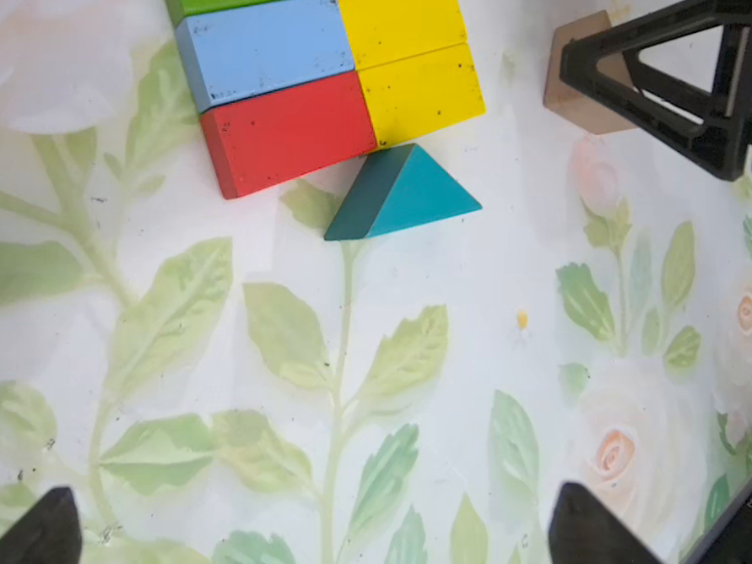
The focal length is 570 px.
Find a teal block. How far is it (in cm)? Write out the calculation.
Position in the image: (404, 192)
Endpoints: (385, 151), (404, 229)
Size in pixels = √((404 − 385)² + (229 − 151)²) = 80 px
True size ≈ 3.1 cm
Distance = focal length × true size ÷ size in pixels = 570 × 3.1 ÷ 80 = 22.1 cm
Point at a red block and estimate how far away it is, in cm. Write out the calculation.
Position in the image: (298, 129)
Endpoints: (211, 157), (367, 110)
Size in pixels = √((367 − 211)² + (157 − 110)²) = 163 px
True size ≈ 6.2 cm
Distance = focal length × true size ÷ size in pixels = 570 × 6.2 ÷ 163 = 21.7 cm
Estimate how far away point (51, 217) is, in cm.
17.9
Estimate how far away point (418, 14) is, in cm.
23.4
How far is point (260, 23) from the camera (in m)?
0.201
